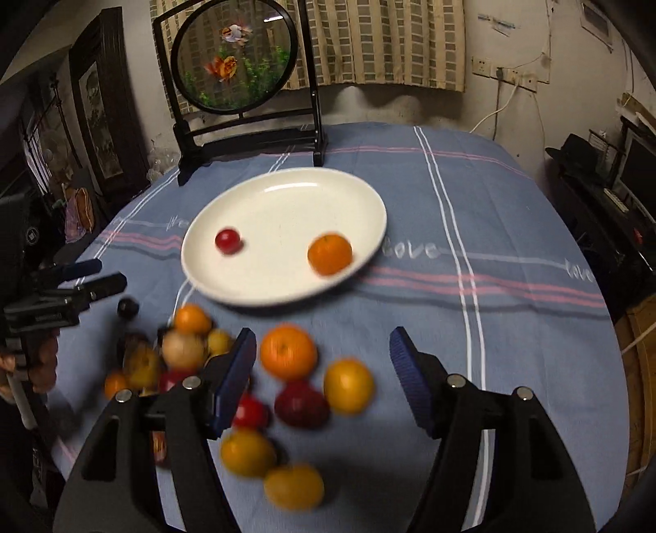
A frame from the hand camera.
When adding a border on one side to centre the black stand at (x=197, y=156), which side is left without a border, right or left?
right
Say someone nudges the black stand at (x=197, y=156) straight toward the middle of the picture. Would it slide left or right?
right
If a photographer sorted just the yellow-tan round fruit at (x=247, y=452) and the red tomato at (x=228, y=241) into near and far layers, would the red tomato at (x=228, y=241) go in the background or the foreground?
the background
